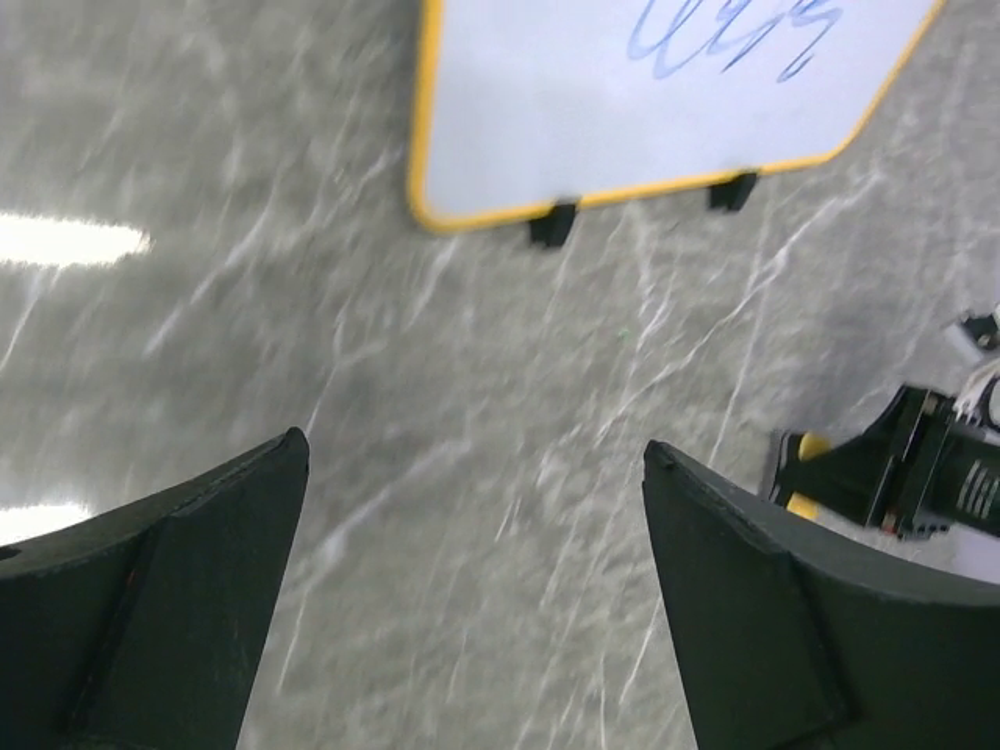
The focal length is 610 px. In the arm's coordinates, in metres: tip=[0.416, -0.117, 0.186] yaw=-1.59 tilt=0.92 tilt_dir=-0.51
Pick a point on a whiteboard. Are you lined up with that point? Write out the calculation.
Whiteboard: pixel (591, 102)
Spot straight below the gripper: (302, 381)
Offset right in the picture ≈ 0.119 m
Offset up in the picture ≈ 0.132 m
Picture right, in the arm's axes = (cos(yaw), sin(yaw)) = (cos(-1.59), sin(-1.59)) = (-0.019, -1.000)
Picture up, in the arm's axes = (-sin(yaw), cos(yaw)) = (1.000, -0.019)
Move = offset right * picture right + offset up * picture up = 0.119 * (-0.019, -1.000) + 0.132 * (1.000, -0.019) = (0.130, -0.122) m
Goal = tip + move = (0.416, -0.117) + (0.130, -0.122) = (0.546, -0.239) m
Distance to move = sqrt(0.130^2 + (-0.122)^2) = 0.178 m
Lined up (within 0.02 m)? 0.178 >= 0.02, so no
